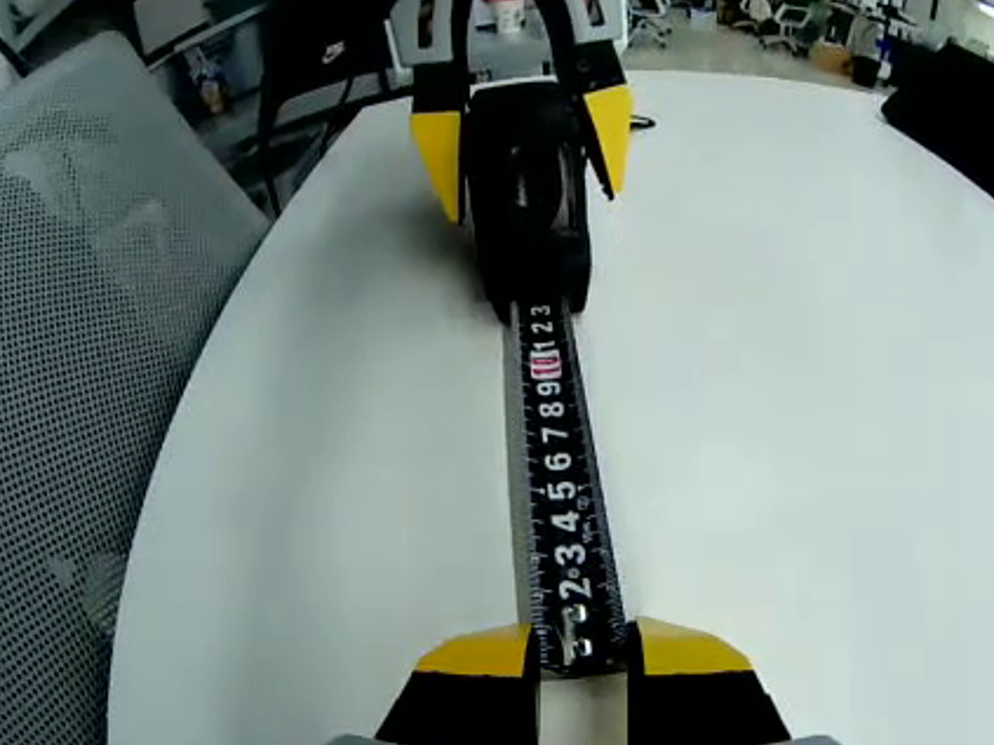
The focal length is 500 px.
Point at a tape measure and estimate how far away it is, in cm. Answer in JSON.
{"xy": [567, 565], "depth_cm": 12.5}
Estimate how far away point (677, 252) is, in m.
0.235
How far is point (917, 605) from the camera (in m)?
0.118
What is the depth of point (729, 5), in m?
3.595
